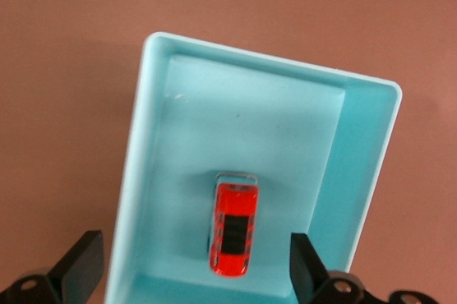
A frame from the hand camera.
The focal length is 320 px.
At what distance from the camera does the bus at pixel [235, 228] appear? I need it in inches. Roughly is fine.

14 in.

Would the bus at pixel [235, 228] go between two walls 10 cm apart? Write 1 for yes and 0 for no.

1

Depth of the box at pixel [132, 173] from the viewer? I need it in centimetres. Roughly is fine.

32 cm.

